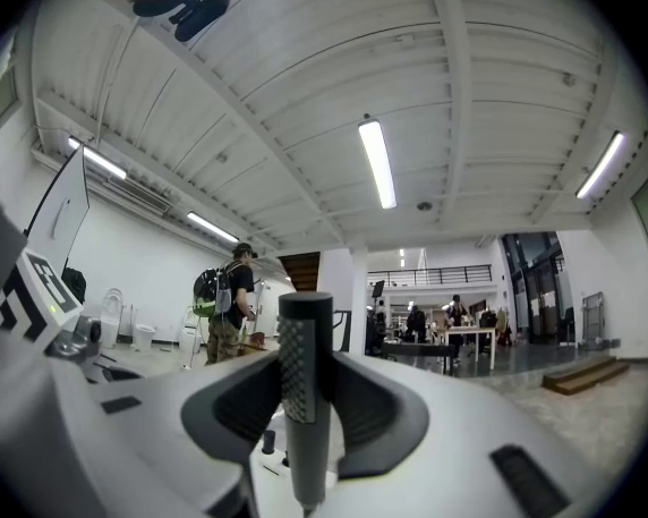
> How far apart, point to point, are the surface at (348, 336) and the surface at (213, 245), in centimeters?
Roughly 388.8 cm in a straight line.
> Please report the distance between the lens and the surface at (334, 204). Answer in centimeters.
Somewhere near 274.1 cm.
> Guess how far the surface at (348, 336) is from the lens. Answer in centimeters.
About 312.1 cm.
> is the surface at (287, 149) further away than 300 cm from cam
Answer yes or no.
no
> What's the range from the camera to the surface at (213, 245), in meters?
Its depth is about 3.887 m.
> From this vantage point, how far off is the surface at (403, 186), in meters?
Roughly 2.212 m from the viewpoint.
